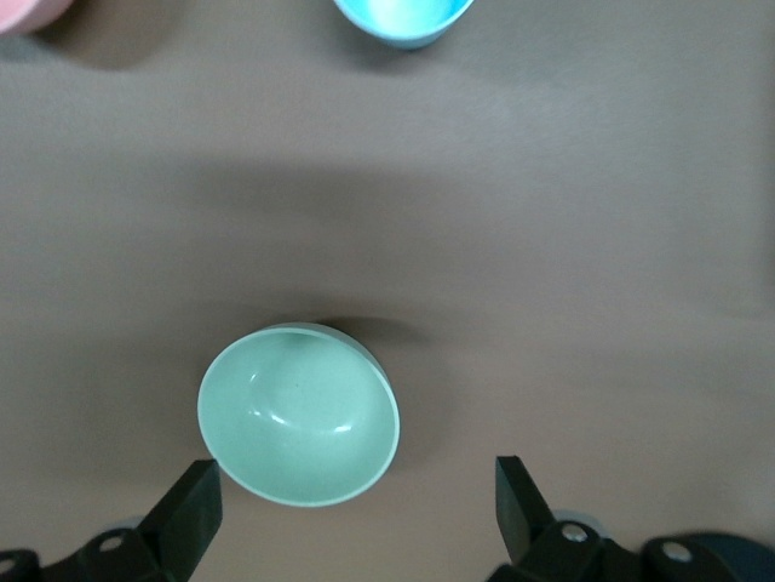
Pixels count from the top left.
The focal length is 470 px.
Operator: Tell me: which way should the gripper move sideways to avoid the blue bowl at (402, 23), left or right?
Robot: Left
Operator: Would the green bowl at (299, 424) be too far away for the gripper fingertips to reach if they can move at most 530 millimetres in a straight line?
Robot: No
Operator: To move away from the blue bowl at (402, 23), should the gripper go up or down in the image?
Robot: Down
